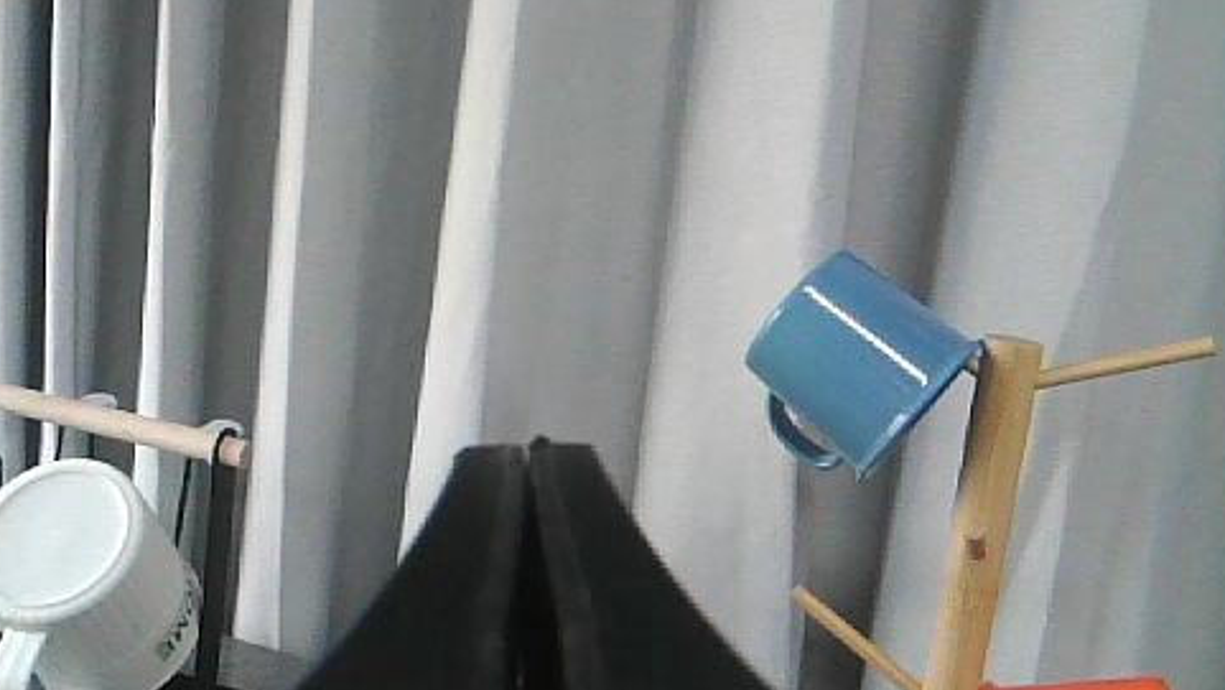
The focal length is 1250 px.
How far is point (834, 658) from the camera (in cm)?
68.0
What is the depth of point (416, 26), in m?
0.73
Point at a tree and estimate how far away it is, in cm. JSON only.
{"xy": [979, 569], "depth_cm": 49.0}
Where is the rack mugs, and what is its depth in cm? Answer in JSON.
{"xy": [85, 594], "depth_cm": 52.3}
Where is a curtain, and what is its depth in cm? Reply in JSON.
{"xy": [480, 31], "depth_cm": 66.1}
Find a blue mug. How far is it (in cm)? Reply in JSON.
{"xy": [859, 357], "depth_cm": 48.8}
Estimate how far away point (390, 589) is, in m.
0.09
